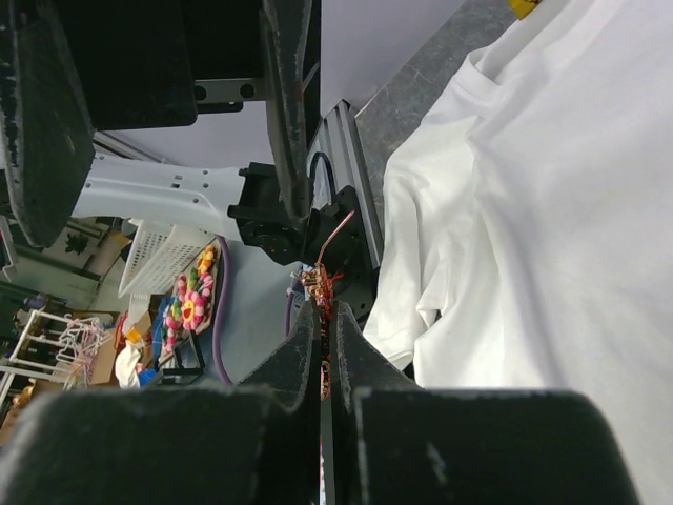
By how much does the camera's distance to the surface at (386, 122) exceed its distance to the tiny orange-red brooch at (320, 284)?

around 40.0 cm

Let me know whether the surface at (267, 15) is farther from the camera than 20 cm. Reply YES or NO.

NO

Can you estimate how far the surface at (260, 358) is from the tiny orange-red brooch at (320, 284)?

around 44.1 cm

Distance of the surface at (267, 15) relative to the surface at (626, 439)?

around 27.4 cm

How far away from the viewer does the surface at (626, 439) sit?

around 22.7 cm

